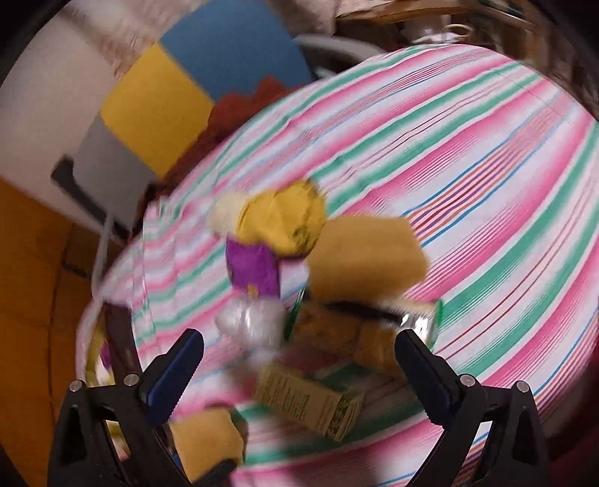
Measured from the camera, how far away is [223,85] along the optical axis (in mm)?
594

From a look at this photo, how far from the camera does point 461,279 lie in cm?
13.2

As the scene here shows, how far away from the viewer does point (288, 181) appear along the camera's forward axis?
244 mm

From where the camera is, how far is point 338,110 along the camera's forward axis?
0.25m

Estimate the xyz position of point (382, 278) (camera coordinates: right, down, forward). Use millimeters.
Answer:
(45, 9, 118)

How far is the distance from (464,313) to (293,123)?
0.971ft

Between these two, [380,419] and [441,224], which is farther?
[441,224]

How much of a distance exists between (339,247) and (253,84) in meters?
0.80

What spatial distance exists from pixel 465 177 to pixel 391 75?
0.703 ft

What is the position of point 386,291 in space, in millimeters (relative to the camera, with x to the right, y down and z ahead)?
(49, 16, 121)

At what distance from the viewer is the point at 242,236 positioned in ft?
0.62

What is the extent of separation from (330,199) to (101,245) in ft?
3.48

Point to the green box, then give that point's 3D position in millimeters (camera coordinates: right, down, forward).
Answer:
[306,404], at (5, 88, 123)

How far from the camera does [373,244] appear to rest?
0.415 feet

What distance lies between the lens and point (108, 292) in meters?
0.44

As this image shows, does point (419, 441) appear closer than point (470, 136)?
Yes

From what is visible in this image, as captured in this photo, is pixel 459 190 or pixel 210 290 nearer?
pixel 459 190

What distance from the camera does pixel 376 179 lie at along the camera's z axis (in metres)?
0.19
